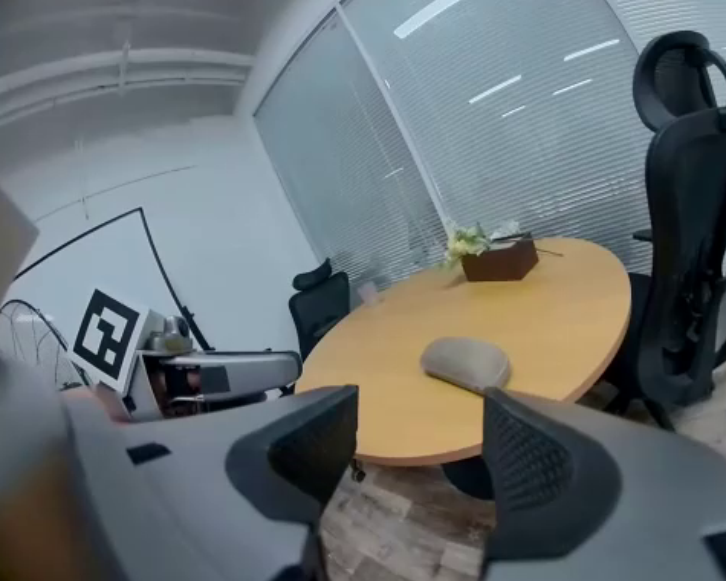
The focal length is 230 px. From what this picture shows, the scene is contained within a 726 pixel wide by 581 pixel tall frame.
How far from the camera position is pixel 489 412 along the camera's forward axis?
0.285 ft

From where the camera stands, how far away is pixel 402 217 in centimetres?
120.6

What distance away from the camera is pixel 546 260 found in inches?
20.61

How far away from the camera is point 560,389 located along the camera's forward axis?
0.691 feet

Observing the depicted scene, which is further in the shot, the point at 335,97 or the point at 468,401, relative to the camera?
the point at 335,97

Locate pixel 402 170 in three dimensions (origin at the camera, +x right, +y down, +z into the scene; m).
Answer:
(0.185, -0.613, 1.077)

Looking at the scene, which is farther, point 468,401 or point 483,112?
point 483,112

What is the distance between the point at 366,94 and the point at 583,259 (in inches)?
48.98

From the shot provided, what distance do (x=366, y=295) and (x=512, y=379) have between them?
714mm

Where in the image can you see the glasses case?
(468, 363)

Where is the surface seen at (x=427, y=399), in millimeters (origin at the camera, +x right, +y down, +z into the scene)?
(96, 175, 339)

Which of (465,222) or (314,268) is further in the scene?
(314,268)

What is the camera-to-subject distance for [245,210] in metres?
1.59

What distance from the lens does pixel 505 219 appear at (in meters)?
0.86

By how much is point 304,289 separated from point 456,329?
1.31 metres

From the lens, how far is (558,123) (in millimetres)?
547

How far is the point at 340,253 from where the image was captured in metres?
1.62

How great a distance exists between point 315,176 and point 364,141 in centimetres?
44.7
